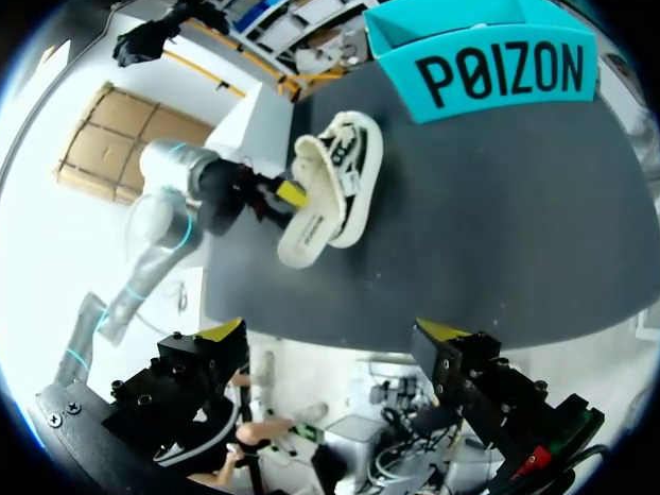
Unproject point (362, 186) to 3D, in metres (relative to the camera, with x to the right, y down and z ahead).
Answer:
(0.050, -0.095, 0.342)

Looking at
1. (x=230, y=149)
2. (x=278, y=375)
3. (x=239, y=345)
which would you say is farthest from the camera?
(x=278, y=375)

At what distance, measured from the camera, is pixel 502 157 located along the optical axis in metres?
0.235

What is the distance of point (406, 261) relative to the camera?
0.304 m

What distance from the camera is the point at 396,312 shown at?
29.6cm

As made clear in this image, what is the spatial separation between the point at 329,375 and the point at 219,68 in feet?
8.727

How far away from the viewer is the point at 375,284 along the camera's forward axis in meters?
0.327

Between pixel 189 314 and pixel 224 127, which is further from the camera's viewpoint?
pixel 189 314

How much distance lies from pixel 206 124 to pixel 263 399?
2205 mm

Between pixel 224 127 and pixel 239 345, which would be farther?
pixel 224 127

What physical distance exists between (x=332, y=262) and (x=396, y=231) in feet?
0.403

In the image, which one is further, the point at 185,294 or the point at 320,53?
the point at 320,53

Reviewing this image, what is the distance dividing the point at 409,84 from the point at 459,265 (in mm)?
268

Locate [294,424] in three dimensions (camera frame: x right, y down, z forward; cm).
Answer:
(-23.5, 116.5, 113.6)

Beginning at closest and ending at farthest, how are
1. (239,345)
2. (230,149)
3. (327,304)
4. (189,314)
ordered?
(239,345) < (327,304) < (230,149) < (189,314)

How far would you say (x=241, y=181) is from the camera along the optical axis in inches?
11.62

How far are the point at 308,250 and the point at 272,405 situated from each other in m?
1.680

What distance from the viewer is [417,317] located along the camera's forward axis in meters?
0.276

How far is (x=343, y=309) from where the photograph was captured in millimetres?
351

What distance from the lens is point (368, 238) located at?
1.157 ft

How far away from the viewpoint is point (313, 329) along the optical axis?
14.84 inches

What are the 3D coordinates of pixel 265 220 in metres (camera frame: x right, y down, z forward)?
(-0.160, -0.068, 0.546)
